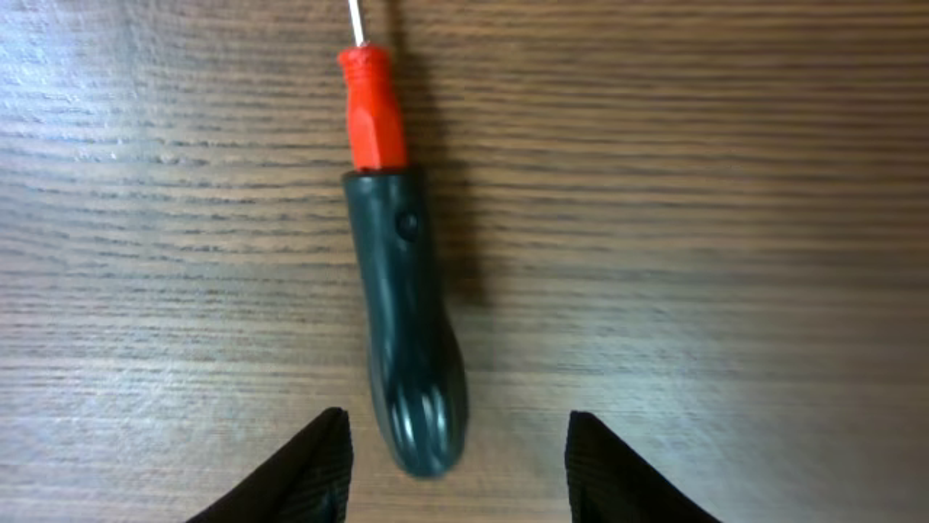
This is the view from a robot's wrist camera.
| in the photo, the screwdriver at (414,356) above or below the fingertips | Above. |
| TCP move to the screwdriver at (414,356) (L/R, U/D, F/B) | 10 mm left, 9 mm up and 13 mm forward. |
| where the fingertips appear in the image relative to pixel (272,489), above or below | Above. |
